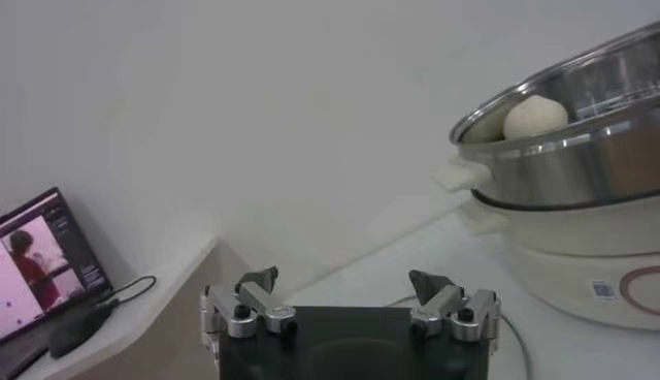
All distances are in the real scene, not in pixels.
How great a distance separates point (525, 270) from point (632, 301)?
10.4 centimetres

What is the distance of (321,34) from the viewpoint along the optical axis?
65.2 cm

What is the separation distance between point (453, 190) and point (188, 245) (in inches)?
24.34

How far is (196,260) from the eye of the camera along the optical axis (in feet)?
2.16

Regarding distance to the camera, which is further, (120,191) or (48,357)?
(120,191)

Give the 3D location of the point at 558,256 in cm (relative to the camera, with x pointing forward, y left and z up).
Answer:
(34.5, -23.3, -6.7)

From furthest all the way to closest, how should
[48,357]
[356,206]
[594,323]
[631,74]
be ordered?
[356,206]
[48,357]
[631,74]
[594,323]

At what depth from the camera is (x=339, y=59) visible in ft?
2.17

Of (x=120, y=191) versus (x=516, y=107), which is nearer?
(x=516, y=107)

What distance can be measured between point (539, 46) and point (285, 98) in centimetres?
50.2

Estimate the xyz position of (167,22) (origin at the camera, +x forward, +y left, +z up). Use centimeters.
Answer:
(65.4, 31.9, 32.8)

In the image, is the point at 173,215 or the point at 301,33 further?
the point at 173,215

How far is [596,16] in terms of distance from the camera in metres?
0.63

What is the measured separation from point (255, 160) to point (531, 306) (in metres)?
0.55

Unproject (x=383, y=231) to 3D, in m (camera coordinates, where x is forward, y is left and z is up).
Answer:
(0.743, -0.112, -0.088)

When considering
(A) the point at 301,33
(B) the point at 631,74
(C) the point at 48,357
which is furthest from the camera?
(A) the point at 301,33

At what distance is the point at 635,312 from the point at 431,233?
1.284 feet

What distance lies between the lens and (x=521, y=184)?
12.87 inches

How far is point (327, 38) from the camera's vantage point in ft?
2.14

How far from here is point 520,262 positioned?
40.5 cm

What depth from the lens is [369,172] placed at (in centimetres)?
71.4

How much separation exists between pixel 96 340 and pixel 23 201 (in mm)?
486

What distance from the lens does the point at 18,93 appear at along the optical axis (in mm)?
695
